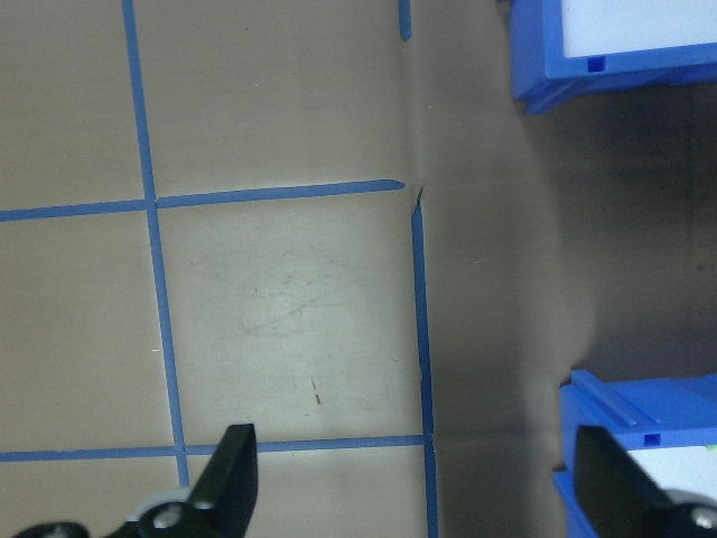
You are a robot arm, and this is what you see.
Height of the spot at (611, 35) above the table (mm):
23
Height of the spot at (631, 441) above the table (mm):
136
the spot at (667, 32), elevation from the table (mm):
19
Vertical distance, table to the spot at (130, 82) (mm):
0
